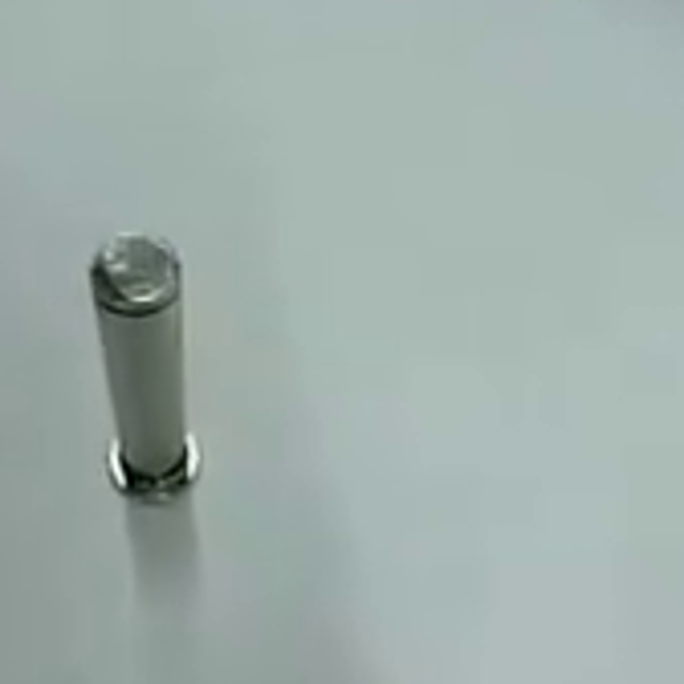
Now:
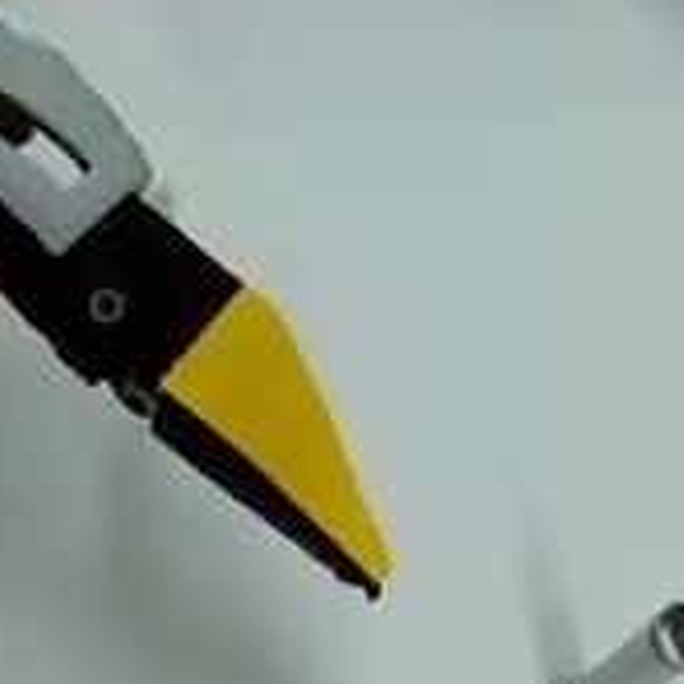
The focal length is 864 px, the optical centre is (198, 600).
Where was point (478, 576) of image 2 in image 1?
[56, 331]
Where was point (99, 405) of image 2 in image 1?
out of view
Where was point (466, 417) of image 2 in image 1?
[77, 170]
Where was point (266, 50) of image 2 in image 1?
out of view
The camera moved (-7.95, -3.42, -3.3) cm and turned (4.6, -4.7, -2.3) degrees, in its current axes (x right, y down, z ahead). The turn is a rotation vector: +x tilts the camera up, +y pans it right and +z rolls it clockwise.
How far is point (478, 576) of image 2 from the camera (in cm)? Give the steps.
Same point in image 1: (56, 331)
Lens distortion: too large to triangulate
Depth ≈ 20.0 cm
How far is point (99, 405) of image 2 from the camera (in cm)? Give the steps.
Same point in image 1: out of view, so can't triangulate
Depth ≈ 22.4 cm
